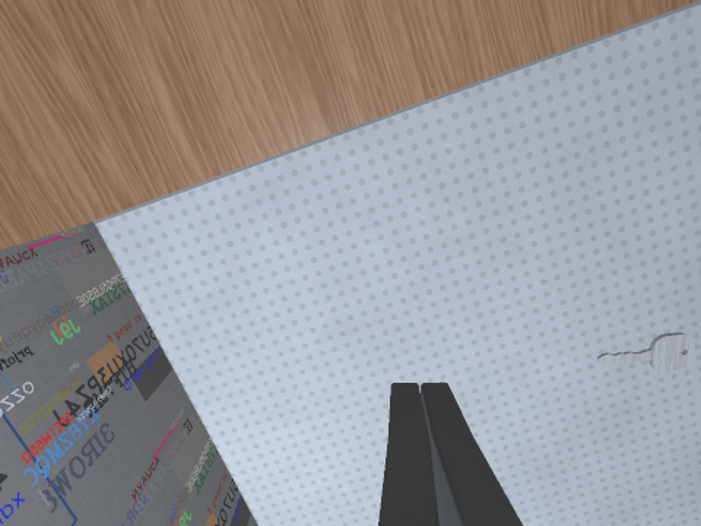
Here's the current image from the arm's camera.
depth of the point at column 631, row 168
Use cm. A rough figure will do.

23

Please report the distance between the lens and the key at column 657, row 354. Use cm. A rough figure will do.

26

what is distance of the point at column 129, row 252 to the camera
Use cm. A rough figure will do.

25

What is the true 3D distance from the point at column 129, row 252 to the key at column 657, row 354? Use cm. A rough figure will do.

33

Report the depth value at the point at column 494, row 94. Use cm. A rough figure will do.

22

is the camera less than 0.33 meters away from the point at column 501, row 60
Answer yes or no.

No.

